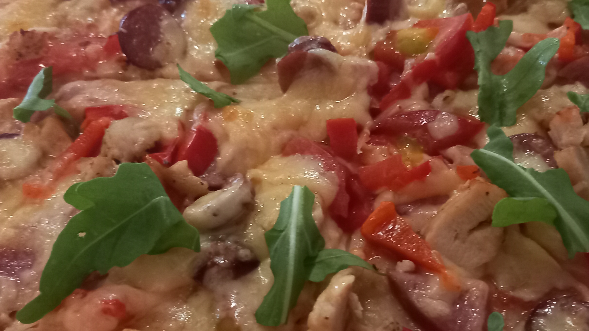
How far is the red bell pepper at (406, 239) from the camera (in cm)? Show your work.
Opposite edges: (380, 204), (439, 273)
Actual size ≈ 2.4 cm
Size in the image = sqrt((439 - 380)^2 + (273 - 204)^2) = 91 px
Focal length ≈ 700 px
Depth = focal length * actual size / size in the image = 700 * 2.4 / 91 = 18.5 cm
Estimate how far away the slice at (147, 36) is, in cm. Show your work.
Opposite edges: (118, 36), (185, 36)
Actual size ≈ 2.1 cm
Size in the image = 185 - 118 = 67 px
Depth = focal length * actual size / size in the image = 700 * 2.1 / 67 = 21.9 cm
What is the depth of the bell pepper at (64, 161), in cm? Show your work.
Opposite edges: (26, 196), (112, 119)
Actual size ≈ 3.3 cm
Size in the image = sqrt((112 - 26)^2 + (196 - 119)^2) = 115 px
Depth = focal length * actual size / size in the image = 700 * 3.3 / 115 = 20.1 cm
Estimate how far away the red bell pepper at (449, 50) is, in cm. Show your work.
Opposite edges: (446, 17), (446, 88)
Actual size ≈ 2.2 cm
Size in the image = 88 - 17 = 71 px
Depth = focal length * actual size / size in the image = 700 * 2.2 / 71 = 21.7 cm
